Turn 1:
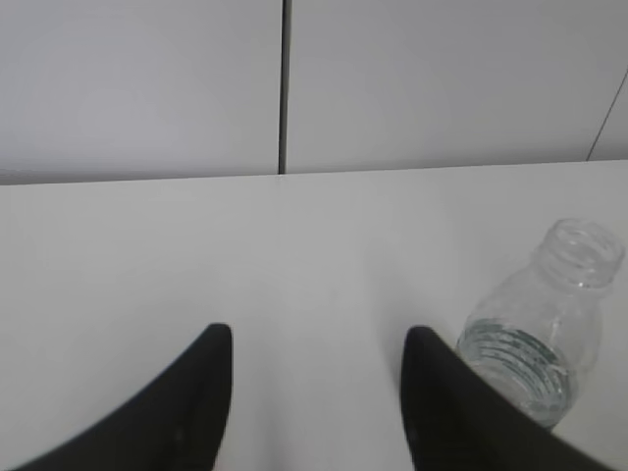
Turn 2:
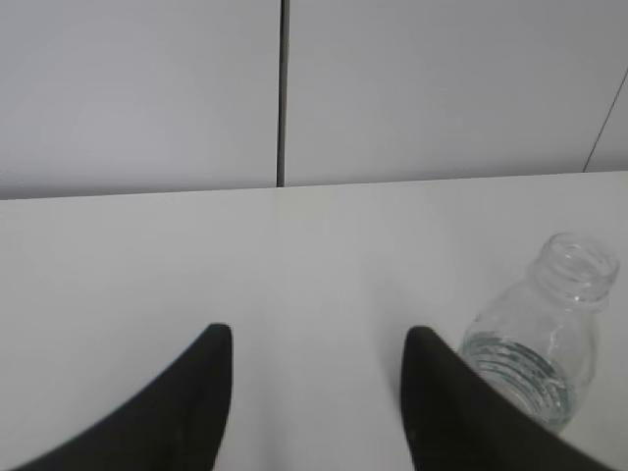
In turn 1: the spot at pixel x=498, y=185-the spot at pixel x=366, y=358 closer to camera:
spot at pixel x=366, y=358
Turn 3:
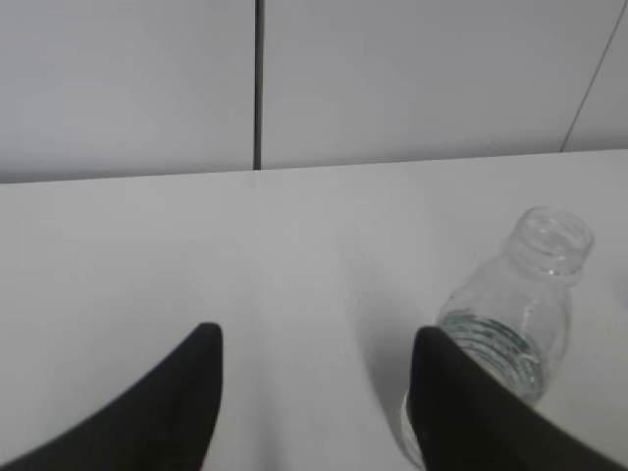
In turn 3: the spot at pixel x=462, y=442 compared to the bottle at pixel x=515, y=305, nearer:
spot at pixel x=462, y=442
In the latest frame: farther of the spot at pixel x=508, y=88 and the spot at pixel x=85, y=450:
spot at pixel x=508, y=88
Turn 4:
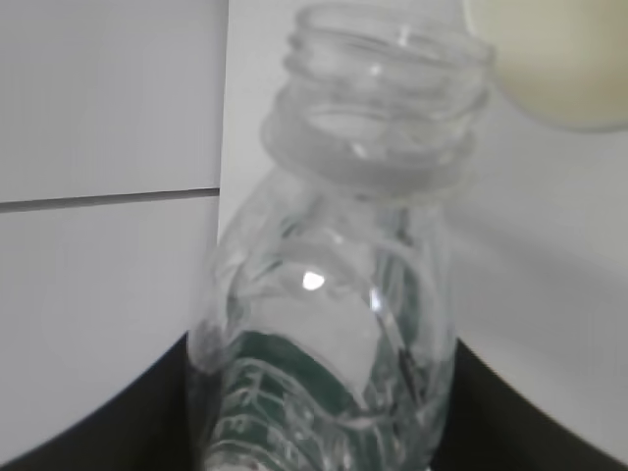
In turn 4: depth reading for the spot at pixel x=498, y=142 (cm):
25.2
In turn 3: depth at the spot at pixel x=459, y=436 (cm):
8.9
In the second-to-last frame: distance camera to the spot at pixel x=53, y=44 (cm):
42.2
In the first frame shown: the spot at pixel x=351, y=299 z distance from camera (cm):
39.0
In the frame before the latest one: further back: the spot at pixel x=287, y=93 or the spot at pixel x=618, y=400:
spot at pixel x=287, y=93
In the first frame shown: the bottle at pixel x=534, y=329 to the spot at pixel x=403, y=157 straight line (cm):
38.3
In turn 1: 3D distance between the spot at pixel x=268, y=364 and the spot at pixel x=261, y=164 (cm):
26.8
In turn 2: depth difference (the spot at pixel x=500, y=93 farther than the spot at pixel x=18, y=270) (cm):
13.7
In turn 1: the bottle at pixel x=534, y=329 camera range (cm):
21.4
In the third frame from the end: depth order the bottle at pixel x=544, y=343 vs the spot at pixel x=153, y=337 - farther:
spot at pixel x=153, y=337
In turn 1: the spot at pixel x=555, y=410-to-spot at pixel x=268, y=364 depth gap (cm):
11.3
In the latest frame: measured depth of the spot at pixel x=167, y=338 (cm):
49.4
